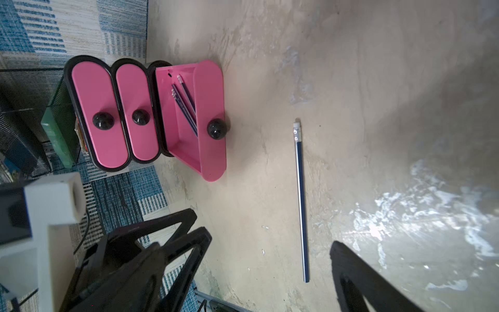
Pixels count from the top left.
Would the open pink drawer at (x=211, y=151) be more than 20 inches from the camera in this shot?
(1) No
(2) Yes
1
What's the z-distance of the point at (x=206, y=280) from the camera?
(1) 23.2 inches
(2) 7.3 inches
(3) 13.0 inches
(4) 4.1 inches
1
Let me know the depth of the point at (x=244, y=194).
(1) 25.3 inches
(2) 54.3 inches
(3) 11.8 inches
3
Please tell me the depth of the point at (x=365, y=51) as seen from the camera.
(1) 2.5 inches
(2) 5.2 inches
2
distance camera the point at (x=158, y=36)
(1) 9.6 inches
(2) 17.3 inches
2
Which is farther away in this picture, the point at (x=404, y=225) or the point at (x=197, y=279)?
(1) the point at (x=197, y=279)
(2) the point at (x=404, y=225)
1
